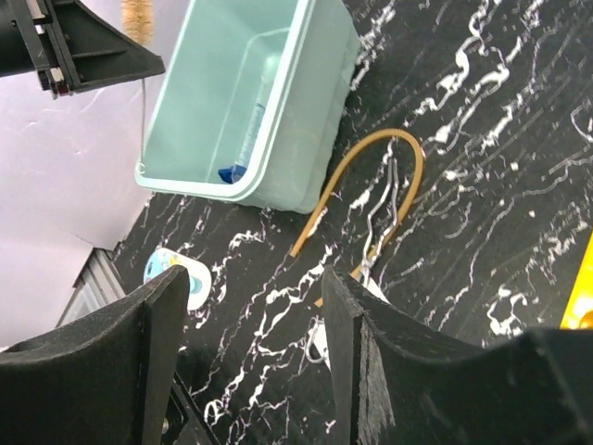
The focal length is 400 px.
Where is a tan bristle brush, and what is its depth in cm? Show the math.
Location: (138, 25)
Edge pixels: (122, 22), (152, 22)
Span in the image = 152 − 122 = 30 px
Real span ≈ 2.5 cm
Depth = focal length × real span / span in the image = 400 × 2.5 / 30 = 33.3 cm
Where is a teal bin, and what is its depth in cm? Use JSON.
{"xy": [255, 90], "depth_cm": 61.1}
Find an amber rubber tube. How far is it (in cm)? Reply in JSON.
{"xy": [392, 132], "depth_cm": 45.5}
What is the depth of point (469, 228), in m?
0.380
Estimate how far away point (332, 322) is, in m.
0.125
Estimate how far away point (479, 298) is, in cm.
35.9
